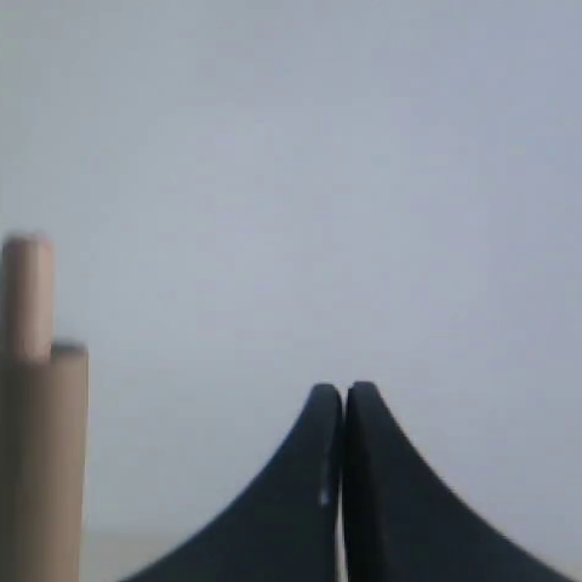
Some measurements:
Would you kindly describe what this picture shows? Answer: A blurry view shows the dark tips of a gripper at the bottom, brownish cylinder-like objects on the left, and a plain pale bluish-grey background.
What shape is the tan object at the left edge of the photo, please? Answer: Roughly cylindrical
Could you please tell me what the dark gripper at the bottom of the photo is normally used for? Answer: Grasping and holding objects
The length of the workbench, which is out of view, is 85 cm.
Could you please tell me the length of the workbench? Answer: The workbench is 85 cm long.
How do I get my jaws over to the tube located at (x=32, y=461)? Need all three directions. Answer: left 15.1 centimeters, down 11.9 centimeters and forward 14.1 centimeters
